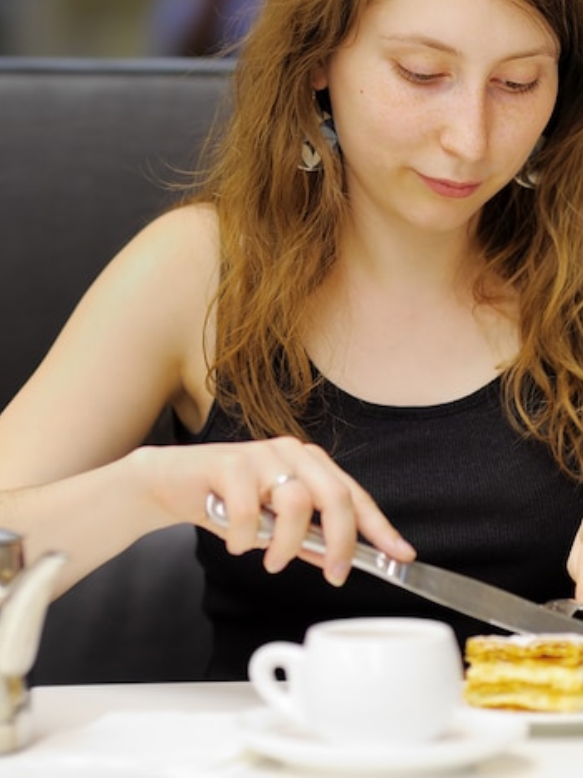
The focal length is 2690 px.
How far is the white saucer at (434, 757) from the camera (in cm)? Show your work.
Edge pixels: (242, 739), (522, 741)
Real size ≈ 14.2 cm
Apparent size = √((522 - 242)² + (741 - 739)²) = 280 px
Distance from the camera = focal length · real size / apparent size = 2690 · 14.2 / 280 = 136.4 cm
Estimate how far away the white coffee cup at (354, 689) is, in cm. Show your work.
Edge pixels: (249, 680), (461, 680)
Real size ≈ 10.7 cm
Apparent size = 461 - 249 = 212 px
Distance from the camera = focal length · real size / apparent size = 2690 · 10.7 / 212 = 135.8 cm
